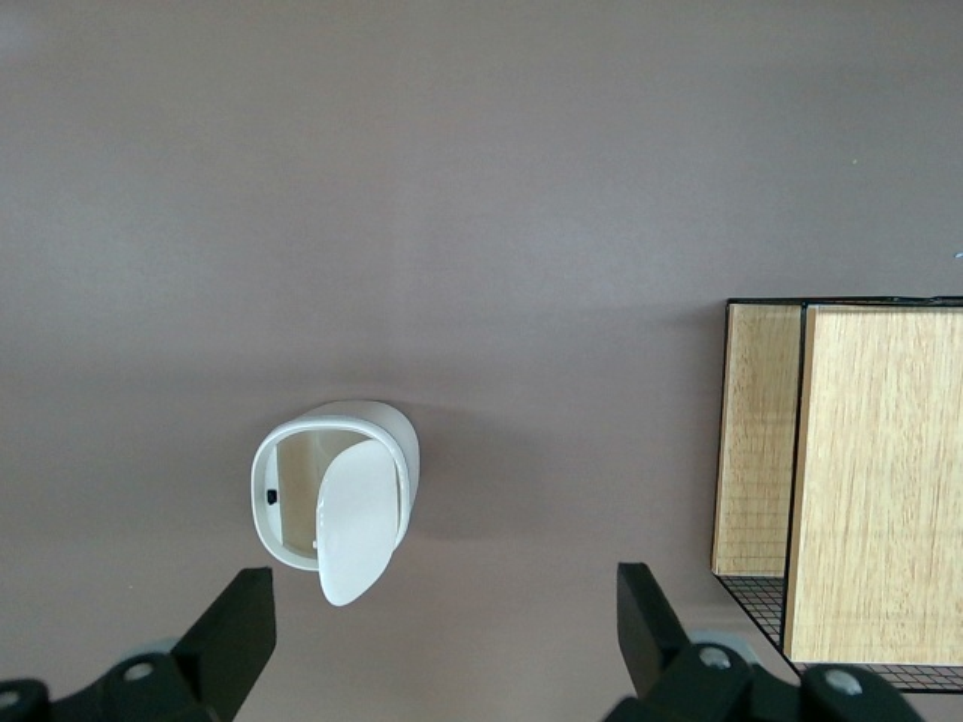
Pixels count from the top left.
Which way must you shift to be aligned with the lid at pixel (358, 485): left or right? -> left
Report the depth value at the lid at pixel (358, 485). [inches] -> 18.6 in
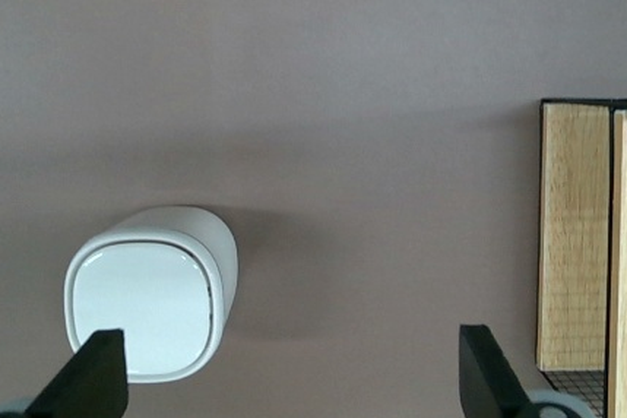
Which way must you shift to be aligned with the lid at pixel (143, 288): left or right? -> left
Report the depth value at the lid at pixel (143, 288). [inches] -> 18.1 in
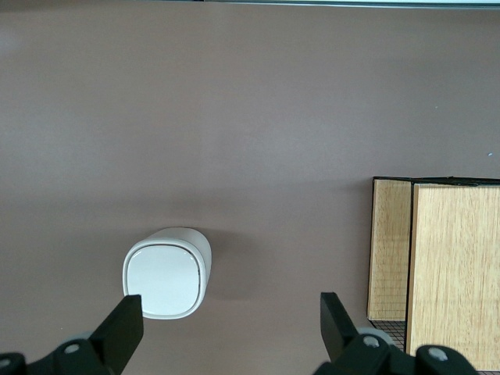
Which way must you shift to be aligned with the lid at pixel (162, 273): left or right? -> left
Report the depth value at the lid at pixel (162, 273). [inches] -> 18.5 in
